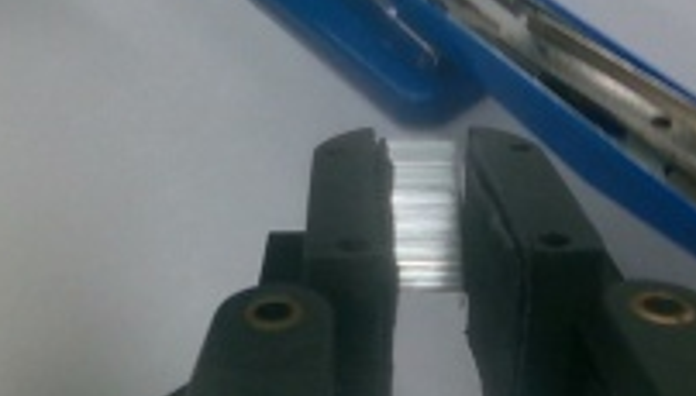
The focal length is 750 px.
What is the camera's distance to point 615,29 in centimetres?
21.4

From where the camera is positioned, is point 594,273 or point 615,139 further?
point 615,139

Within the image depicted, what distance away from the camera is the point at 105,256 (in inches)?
7.39

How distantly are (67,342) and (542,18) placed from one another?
0.13 meters

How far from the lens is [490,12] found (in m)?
0.18

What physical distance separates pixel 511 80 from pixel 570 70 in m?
0.01

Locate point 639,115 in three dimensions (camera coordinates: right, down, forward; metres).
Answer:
(0.060, -0.017, 0.152)

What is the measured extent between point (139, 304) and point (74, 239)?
2.8 cm

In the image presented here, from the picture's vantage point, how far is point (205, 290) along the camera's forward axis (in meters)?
0.18

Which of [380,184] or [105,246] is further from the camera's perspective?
[105,246]

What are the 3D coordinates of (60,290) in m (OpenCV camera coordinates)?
(-0.070, 0.022, 0.183)

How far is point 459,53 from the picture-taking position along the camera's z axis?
0.18m

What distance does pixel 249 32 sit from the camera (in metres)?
0.23

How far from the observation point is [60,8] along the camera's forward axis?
0.24m

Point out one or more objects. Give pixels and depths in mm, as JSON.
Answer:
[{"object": "stapler", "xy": [522, 46], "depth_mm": 170}]

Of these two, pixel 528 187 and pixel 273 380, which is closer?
pixel 273 380

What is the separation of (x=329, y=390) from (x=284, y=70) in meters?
0.17

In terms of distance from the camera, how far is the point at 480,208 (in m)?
0.09
